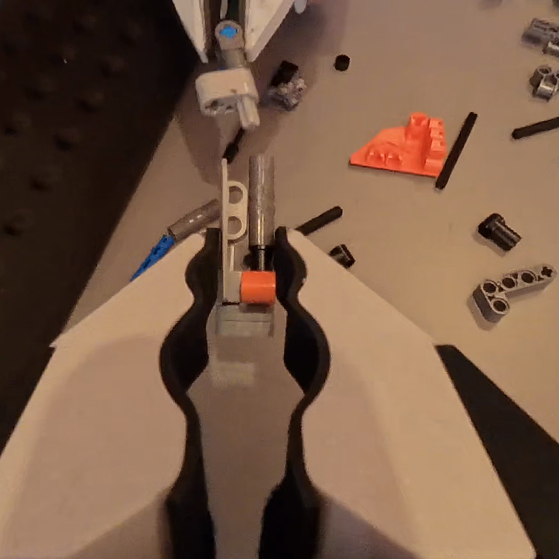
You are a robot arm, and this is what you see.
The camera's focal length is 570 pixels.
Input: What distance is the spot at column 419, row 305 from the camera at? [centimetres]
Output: 22.4
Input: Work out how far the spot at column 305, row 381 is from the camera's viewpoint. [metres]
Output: 0.110
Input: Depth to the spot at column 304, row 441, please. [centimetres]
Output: 7.7
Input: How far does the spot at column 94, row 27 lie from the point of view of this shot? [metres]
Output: 0.259
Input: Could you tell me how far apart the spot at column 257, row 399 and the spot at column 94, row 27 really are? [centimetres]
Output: 18.4
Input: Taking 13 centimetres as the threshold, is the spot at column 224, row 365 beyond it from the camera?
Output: yep
